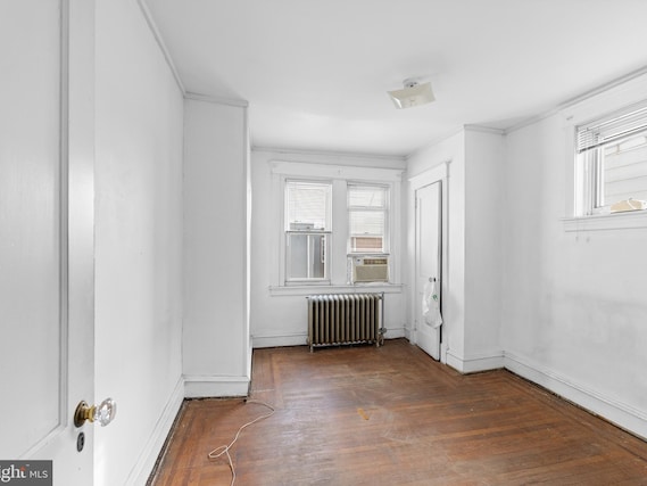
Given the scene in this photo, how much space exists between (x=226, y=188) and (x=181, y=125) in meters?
0.61

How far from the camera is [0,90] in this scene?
63cm

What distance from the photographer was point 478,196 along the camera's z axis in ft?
11.5

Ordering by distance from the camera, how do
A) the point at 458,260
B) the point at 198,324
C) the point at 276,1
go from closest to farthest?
the point at 276,1 → the point at 198,324 → the point at 458,260

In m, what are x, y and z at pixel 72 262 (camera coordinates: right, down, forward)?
(-0.60, 0.05, 0.82)

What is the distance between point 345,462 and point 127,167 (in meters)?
2.13

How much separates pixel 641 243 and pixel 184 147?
363 cm

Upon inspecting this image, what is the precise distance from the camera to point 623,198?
2.53 metres

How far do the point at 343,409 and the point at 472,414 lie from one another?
41.2 inches

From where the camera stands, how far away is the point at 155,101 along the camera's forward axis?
2.08 meters

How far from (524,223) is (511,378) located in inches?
63.1

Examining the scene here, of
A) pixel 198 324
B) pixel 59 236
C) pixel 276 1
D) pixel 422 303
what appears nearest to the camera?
pixel 59 236

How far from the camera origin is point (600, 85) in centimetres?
252

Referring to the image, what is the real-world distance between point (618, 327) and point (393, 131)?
272 cm

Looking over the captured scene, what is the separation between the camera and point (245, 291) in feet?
9.77

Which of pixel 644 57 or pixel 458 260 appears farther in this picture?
pixel 458 260

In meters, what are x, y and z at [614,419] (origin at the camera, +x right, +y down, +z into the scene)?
(2.24, 1.36, 2.43)

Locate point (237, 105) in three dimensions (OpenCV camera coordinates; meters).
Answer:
(-0.77, -1.23, 2.97)

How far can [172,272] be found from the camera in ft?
8.32

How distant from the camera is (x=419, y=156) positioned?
14.4ft

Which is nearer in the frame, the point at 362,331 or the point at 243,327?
the point at 243,327

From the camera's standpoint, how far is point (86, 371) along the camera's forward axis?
2.97 feet
